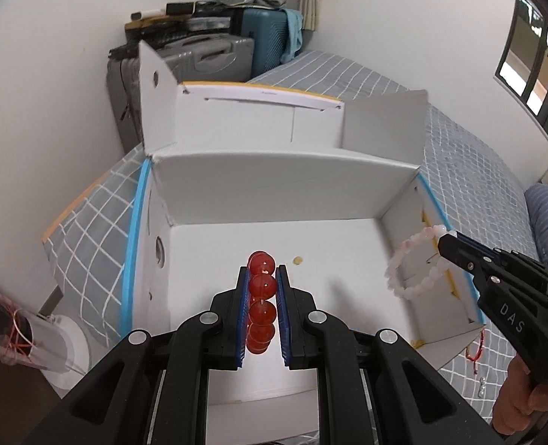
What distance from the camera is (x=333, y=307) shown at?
266mm

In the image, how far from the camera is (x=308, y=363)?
0.209ft

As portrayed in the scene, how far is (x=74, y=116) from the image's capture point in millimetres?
416

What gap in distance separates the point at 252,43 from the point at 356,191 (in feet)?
2.262

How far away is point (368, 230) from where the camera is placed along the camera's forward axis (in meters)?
0.347

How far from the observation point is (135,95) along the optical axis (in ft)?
1.473

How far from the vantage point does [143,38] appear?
15.43 inches

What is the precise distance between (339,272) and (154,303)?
226 mm

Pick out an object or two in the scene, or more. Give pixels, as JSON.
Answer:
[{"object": "red bead bracelet", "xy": [261, 304]}]

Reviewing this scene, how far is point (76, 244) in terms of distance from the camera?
0.240m

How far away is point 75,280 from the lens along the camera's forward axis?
219 millimetres

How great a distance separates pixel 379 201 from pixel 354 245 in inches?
3.01

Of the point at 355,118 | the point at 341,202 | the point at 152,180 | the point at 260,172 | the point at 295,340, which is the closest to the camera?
the point at 295,340

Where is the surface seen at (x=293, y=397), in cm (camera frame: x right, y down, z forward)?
(2.4, 19.3, 20.1)

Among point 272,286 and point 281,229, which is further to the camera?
point 281,229

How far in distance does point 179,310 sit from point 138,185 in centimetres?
14.5

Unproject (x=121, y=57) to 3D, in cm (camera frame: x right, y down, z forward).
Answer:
(-38.6, -42.9, 38.2)

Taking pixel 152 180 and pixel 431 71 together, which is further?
pixel 431 71
